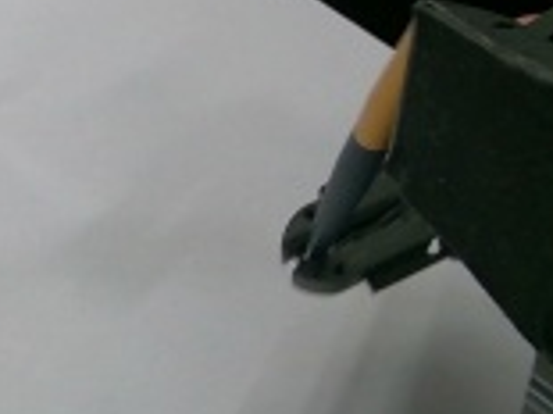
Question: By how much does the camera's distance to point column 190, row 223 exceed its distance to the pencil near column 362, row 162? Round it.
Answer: ~5 inches

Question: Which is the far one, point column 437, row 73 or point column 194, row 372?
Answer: point column 194, row 372

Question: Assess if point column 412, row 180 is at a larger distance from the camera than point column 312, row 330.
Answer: nope

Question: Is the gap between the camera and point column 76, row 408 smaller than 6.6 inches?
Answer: nope

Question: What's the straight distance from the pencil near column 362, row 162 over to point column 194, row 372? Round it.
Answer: ~5 inches

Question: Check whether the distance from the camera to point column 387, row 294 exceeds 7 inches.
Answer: yep

